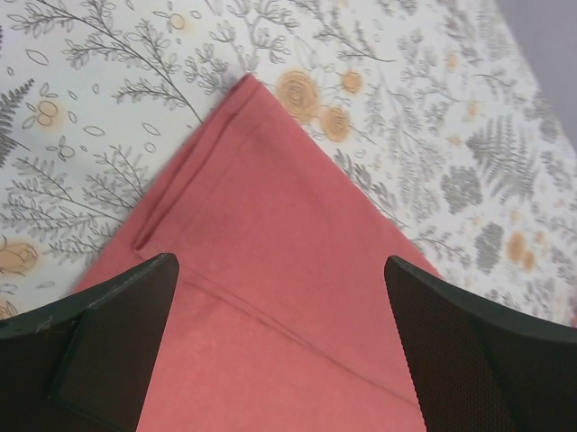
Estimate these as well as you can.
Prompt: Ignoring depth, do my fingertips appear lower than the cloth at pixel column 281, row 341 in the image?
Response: No.

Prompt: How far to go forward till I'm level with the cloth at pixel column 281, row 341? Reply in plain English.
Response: 0.024 meters or so.

